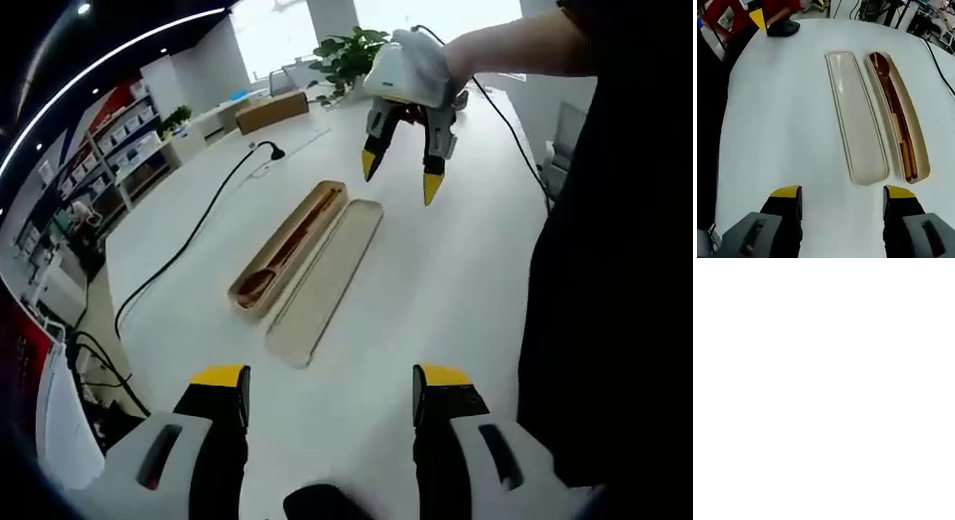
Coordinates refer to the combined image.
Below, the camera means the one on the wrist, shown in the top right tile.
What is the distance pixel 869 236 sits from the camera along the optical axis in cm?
12.5

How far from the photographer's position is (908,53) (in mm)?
242

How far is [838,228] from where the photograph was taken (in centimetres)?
13.2

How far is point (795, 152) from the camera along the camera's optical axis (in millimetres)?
166

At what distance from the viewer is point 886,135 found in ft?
0.560

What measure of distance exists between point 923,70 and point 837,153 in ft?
0.970

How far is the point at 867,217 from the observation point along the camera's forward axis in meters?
0.135

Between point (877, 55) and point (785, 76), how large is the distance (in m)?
0.175

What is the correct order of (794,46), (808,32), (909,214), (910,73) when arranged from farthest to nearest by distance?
(808,32) → (794,46) → (910,73) → (909,214)

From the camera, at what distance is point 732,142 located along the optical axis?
0.170 metres

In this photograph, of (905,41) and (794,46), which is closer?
(794,46)

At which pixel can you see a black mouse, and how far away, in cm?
[784,28], 23.7 cm

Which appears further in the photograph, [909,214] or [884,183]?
[884,183]

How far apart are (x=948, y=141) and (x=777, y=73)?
0.363 m

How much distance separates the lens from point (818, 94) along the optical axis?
0.193 meters

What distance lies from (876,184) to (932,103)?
0.206 meters

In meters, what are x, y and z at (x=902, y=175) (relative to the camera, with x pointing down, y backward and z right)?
(0.062, -0.138, 0.100)

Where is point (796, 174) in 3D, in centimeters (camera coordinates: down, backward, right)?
(5.9, -15.7, -4.0)
